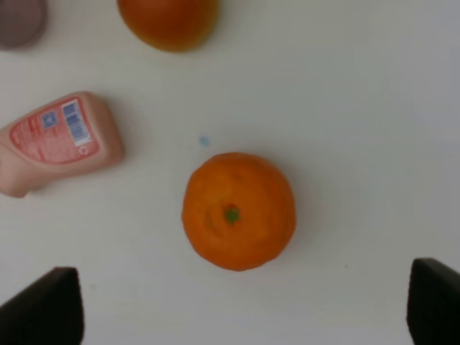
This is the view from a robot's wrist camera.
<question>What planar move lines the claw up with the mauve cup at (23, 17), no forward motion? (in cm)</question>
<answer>left: 14.9, up: 5.9</answer>
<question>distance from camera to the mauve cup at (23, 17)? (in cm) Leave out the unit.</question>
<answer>30.9</answer>
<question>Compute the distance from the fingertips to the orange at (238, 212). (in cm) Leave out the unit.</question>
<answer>13.8</answer>
